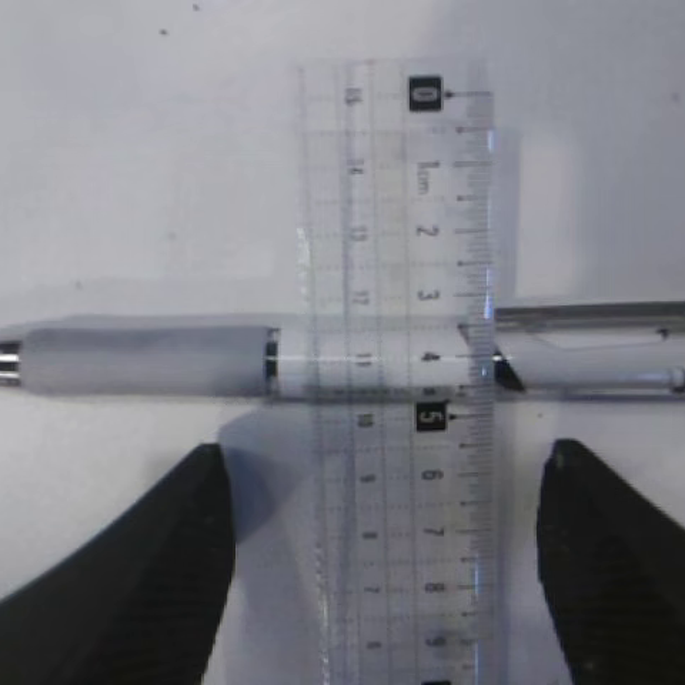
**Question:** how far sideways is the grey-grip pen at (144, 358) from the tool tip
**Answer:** left 1.5 inches

